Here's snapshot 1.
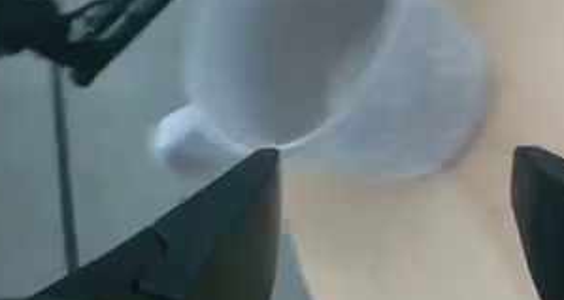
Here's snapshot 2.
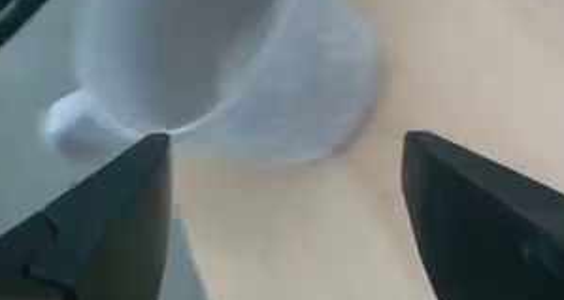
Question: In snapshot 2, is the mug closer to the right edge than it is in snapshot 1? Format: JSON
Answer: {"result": "no"}

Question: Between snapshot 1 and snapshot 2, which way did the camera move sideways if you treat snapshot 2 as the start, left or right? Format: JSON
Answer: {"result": "left"}

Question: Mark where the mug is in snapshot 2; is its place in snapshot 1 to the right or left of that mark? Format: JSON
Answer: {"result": "right"}

